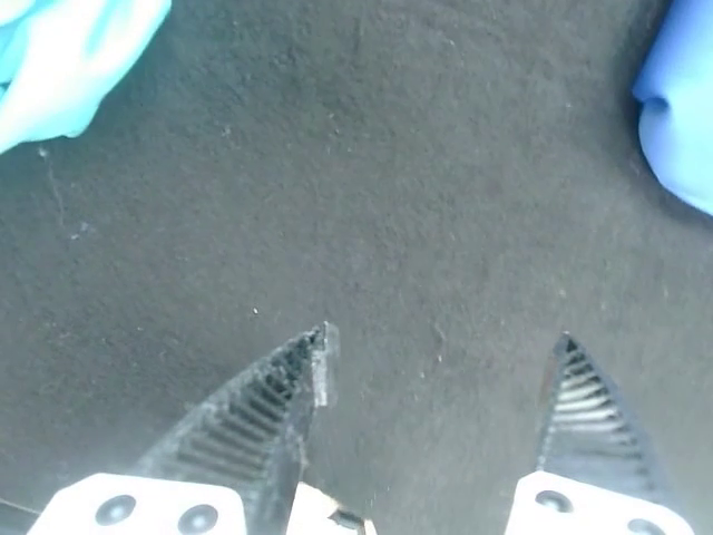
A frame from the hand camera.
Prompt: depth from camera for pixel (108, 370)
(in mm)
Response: about 219 mm

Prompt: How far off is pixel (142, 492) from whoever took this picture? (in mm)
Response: about 76 mm

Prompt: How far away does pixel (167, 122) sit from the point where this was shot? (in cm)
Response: about 20.1 cm

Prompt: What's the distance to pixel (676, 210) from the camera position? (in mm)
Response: about 213 mm

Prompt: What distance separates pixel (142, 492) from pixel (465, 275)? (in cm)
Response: about 16.3 cm

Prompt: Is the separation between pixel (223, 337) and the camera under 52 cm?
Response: yep

